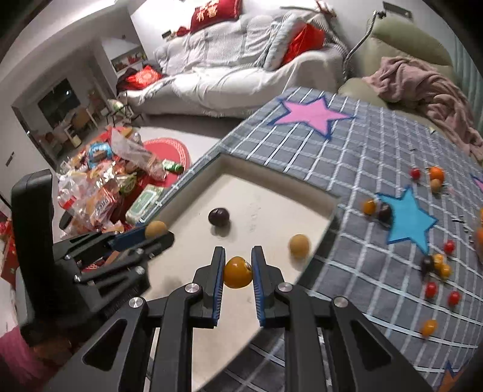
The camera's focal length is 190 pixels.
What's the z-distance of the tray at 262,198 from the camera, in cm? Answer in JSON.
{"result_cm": 26.9}
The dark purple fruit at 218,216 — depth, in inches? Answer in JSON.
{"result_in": 9.5}
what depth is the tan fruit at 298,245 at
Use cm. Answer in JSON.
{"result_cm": 19.4}
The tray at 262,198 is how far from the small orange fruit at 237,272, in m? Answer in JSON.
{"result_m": 0.175}
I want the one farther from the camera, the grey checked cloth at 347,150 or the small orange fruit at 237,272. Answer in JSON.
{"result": "grey checked cloth"}
